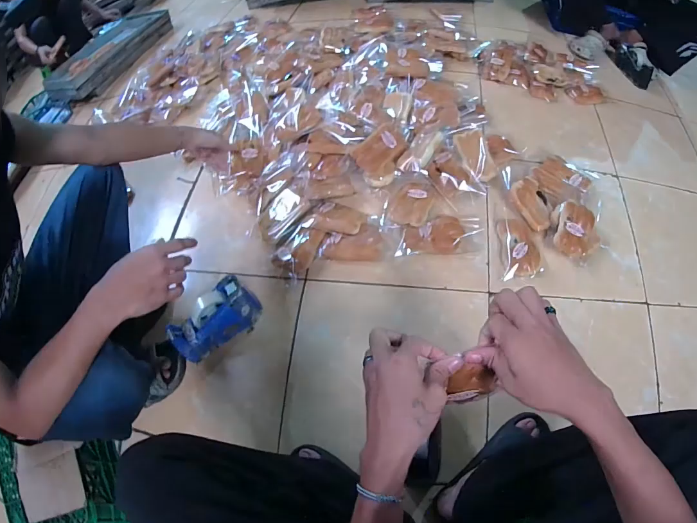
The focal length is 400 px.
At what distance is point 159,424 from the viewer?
0.70m

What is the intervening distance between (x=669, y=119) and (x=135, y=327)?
181.3cm

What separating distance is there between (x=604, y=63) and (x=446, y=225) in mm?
1068

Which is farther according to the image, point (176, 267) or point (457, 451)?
point (457, 451)

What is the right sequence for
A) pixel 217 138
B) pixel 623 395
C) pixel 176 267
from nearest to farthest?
pixel 176 267
pixel 623 395
pixel 217 138

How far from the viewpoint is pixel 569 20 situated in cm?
125.1

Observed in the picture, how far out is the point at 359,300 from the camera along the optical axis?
83.0 cm

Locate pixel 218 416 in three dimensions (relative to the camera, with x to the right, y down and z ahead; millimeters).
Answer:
(-275, 305, 730)

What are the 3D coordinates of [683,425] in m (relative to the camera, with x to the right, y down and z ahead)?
(0.385, 0.194, 0.308)

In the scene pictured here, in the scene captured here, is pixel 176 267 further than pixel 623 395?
No

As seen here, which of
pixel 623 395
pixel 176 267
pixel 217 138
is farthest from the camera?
pixel 217 138

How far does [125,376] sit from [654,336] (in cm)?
102.1

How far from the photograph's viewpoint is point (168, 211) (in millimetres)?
1055

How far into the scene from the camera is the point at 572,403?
12.03 inches

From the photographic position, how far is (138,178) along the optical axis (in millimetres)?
1096

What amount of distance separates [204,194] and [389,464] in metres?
0.90

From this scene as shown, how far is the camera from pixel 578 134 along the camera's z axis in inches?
39.00

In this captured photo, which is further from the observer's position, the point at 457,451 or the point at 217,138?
the point at 217,138

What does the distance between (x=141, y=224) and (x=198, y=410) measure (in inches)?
22.59

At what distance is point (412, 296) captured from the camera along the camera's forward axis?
2.682 ft

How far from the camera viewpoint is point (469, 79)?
3.649 ft

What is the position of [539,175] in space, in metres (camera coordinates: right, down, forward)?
(0.473, -0.226, 0.896)

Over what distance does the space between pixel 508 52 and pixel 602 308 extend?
3.125 ft
